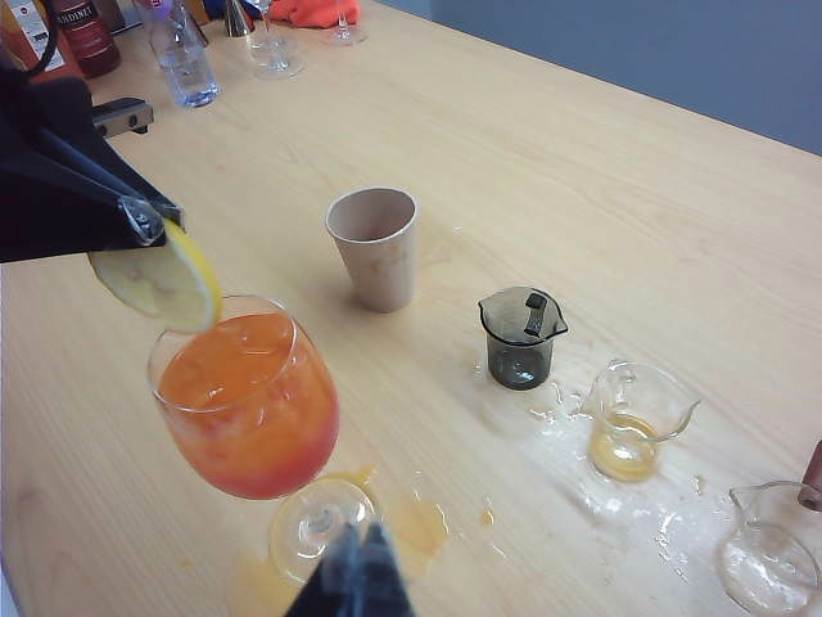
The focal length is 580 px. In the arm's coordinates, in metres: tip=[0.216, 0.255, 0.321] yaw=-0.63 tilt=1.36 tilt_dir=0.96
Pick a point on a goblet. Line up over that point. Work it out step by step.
Goblet: at (251, 400)
Spot straight below the gripper: below the picture
Error right in the picture ≈ -0.072 m
Error up in the picture ≈ 0.105 m
Picture right, in the arm's axes = (cos(yaw), sin(yaw)) = (cos(-0.63), sin(-0.63)) = (0.808, -0.589)
Picture up, in the arm's axes = (-sin(yaw), cos(yaw)) = (0.589, 0.808)
Move = error right × picture right + error up × picture up = -0.072 × (0.808, -0.589) + 0.105 × (0.589, 0.808) = (0.004, 0.127) m
Goal = tip + move = (0.216, 0.255) + (0.004, 0.127) = (0.220, 0.382) m
Distance to move = √(0.004² + 0.127²) = 0.127 m
Lined up already (within 0.02 m)? 0.127 ≥ 0.02, so no
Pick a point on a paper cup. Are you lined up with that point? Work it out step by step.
Paper cup: at (375, 248)
Spot straight below the gripper: below the picture
Error right in the picture ≈ -0.048 m
Error up in the picture ≈ 0.322 m
Picture right, in the arm's axes = (cos(yaw), sin(yaw)) = (cos(-0.63), sin(-0.63)) = (0.808, -0.589)
Picture up, in the arm's axes = (-sin(yaw), cos(yaw)) = (0.589, 0.808)
Move = error right × picture right + error up × picture up = -0.048 × (0.808, -0.589) + 0.322 × (0.589, 0.808) = (0.151, 0.288) m
Goal = tip + move = (0.216, 0.255) + (0.151, 0.288) = (0.367, 0.543) m
Distance to move = √(0.151² + 0.288²) = 0.325 m
Lined up (within 0.02 m)? 0.325 ≥ 0.02, so no
